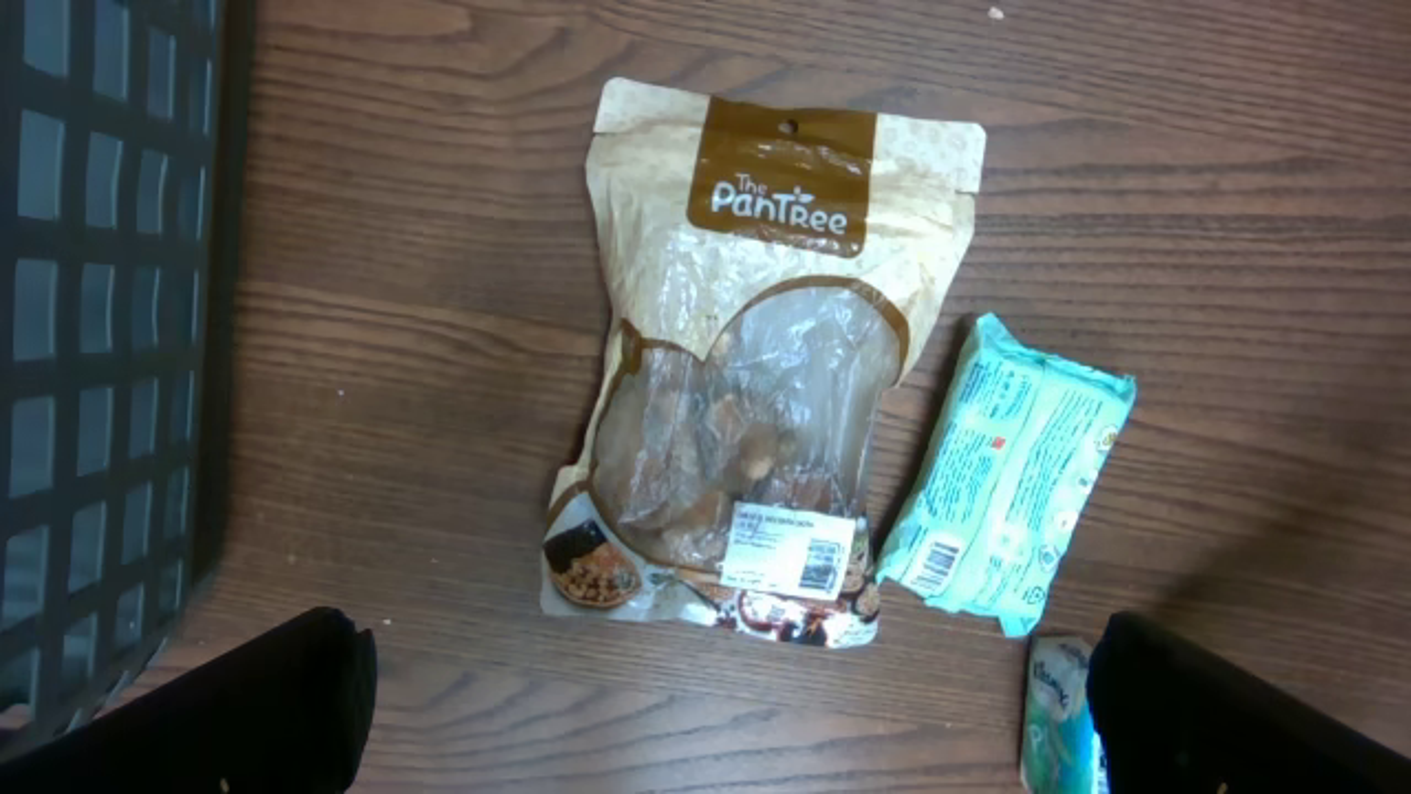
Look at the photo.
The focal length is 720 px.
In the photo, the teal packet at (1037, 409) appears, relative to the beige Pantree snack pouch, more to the right.
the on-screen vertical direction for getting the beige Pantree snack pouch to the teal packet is down
